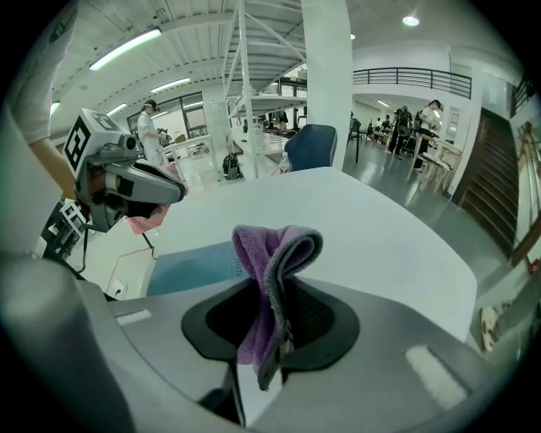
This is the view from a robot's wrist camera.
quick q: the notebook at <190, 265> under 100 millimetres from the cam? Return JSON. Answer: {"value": false}
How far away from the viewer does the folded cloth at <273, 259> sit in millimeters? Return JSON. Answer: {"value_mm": 90}
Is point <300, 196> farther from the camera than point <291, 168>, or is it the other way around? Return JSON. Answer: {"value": "point <291, 168>"}
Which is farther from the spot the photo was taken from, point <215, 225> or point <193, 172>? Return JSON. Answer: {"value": "point <193, 172>"}
